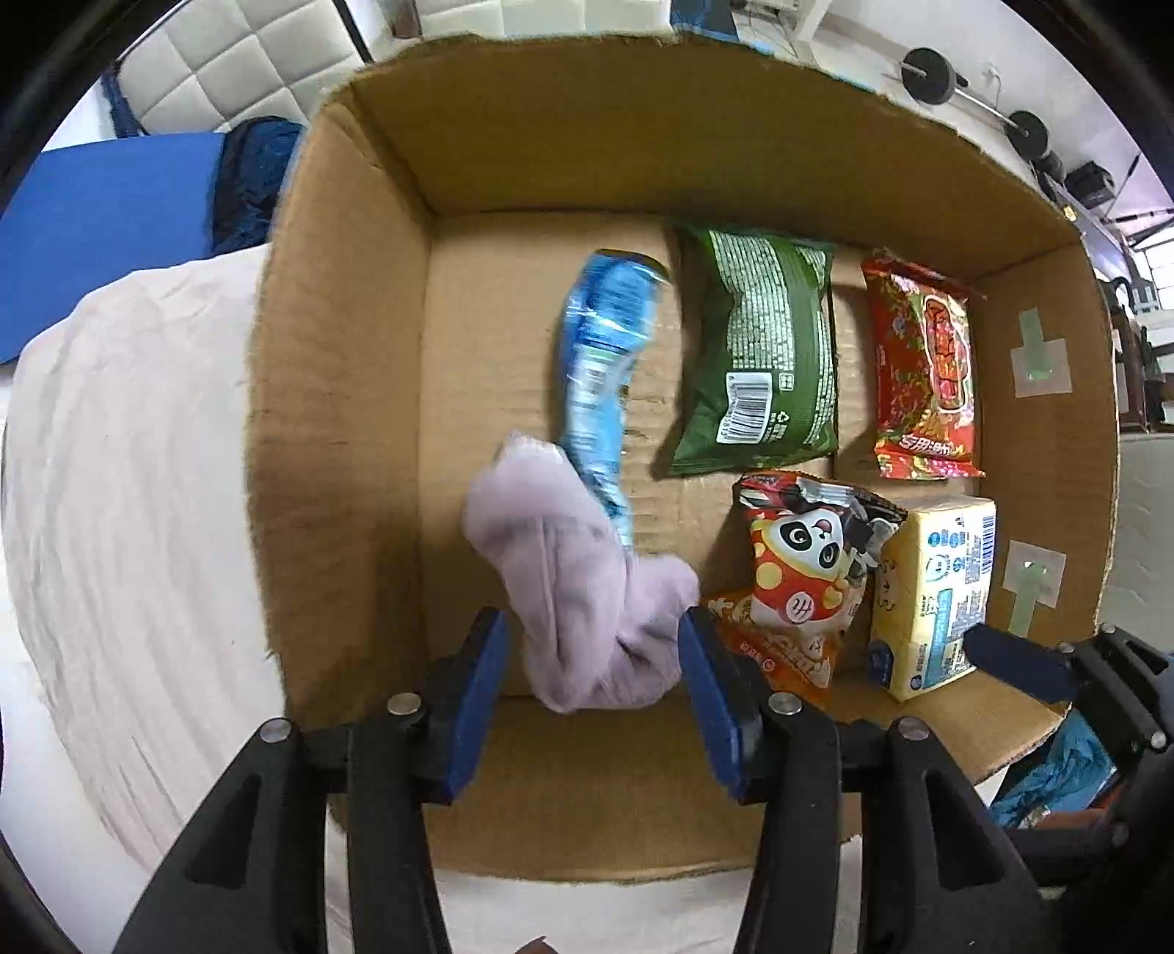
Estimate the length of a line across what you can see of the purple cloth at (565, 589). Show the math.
Actual size ≈ 9.1 cm
Opposite edges: (467, 499), (671, 685)
Size in the image = √((671 - 467)² + (685 - 499)²) = 276 px
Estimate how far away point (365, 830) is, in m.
0.045
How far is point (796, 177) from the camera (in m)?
0.137
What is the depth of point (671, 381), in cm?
19.1
